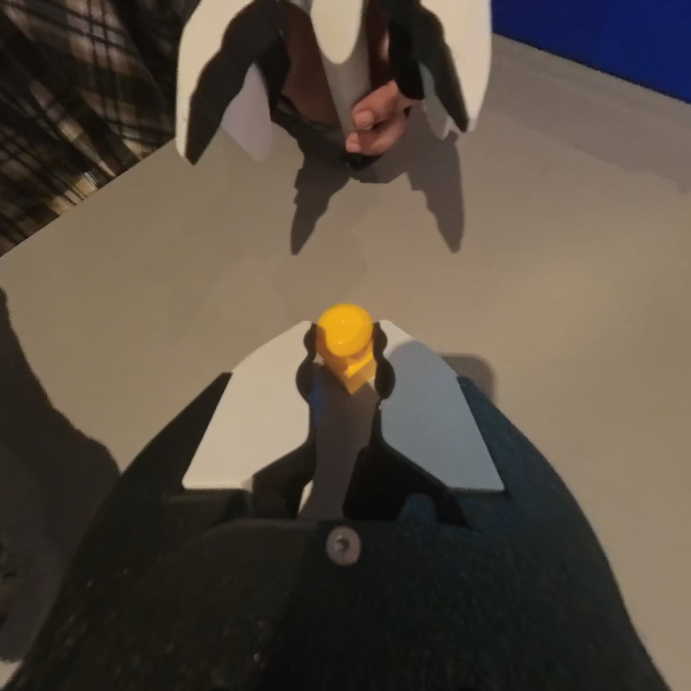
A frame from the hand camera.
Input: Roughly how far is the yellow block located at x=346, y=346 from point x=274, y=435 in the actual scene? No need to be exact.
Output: Approximately 6 cm
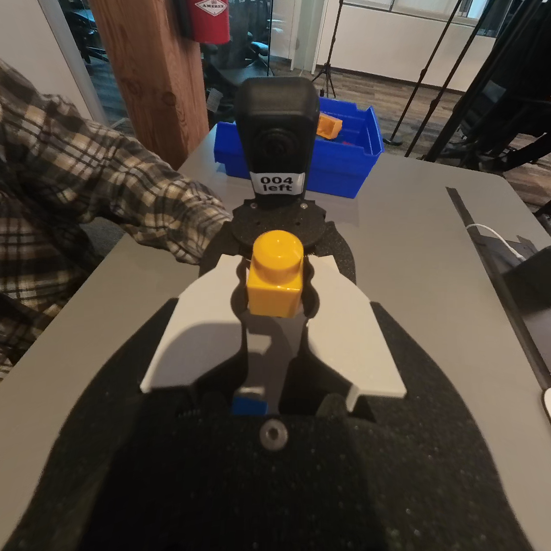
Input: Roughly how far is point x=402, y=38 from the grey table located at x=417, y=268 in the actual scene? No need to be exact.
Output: Approximately 510 cm
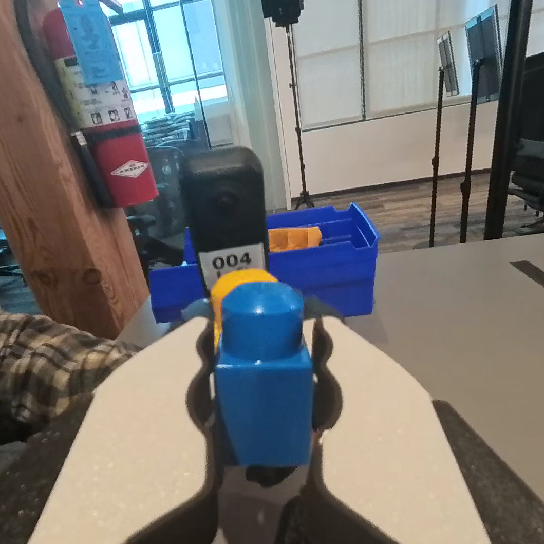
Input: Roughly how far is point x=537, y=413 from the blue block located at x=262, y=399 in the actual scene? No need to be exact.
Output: Approximately 31 cm
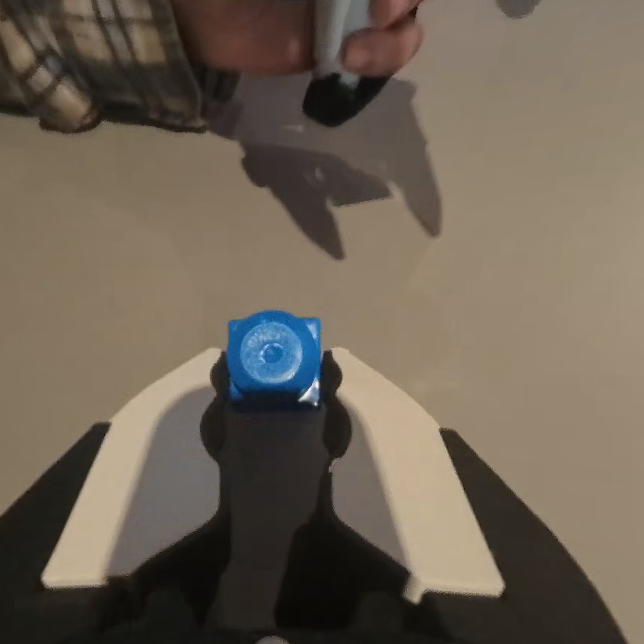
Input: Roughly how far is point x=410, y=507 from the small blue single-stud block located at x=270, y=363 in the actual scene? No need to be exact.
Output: Approximately 6 cm
